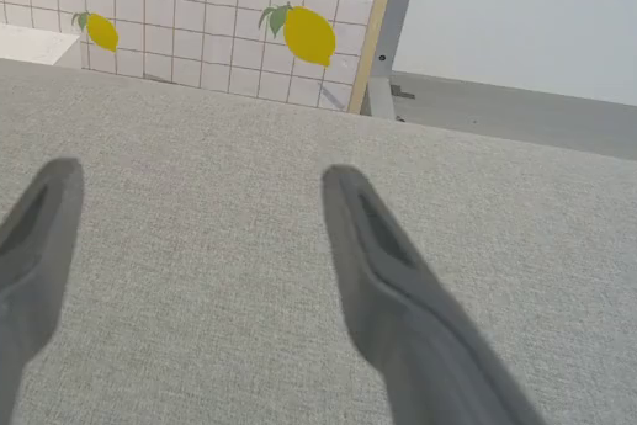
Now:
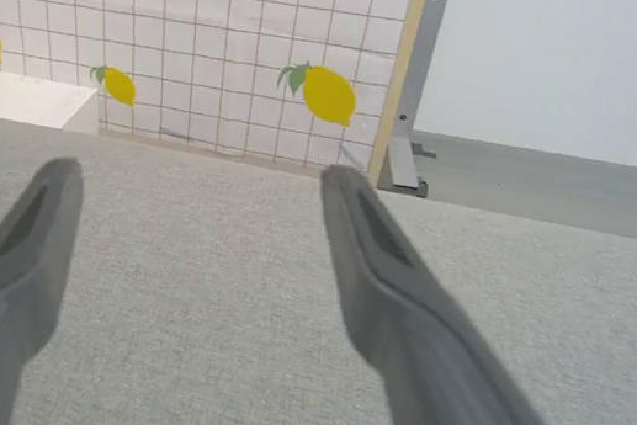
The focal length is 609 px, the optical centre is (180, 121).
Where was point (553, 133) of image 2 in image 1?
[529, 71]
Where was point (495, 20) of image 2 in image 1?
out of view
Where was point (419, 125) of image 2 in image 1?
[398, 65]
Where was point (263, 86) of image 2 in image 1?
[244, 29]
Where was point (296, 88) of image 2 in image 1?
[277, 29]
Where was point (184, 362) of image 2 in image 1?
[167, 263]
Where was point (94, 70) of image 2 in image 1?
[75, 17]
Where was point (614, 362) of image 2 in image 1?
[570, 257]
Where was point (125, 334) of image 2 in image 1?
[111, 240]
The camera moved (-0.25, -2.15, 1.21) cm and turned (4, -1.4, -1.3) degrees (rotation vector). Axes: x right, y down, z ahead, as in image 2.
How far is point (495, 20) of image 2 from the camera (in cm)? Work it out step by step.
Match in image 1: out of view, so can't triangulate
Estimated depth ≈ 98.3 cm
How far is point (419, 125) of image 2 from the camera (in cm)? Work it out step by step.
Match in image 1: (398, 65)
Lens distortion: small
Corrected for the turn = (398, 65) rotated by (-4, 1.4, 1.3) degrees = (415, 113)
Shift in y = 113 - 125 = -12 px
Pixels from centre = 113 - 121 = -8 px
Depth = (focal length × move down - pixels from centre × move ahead) / shift = (609 × (-2.15) - (-8) × 1.21) / (-12) = (-1309.35 - (-9.68)) / (-12) = -1299.67 / (-12) = 108.3 cm
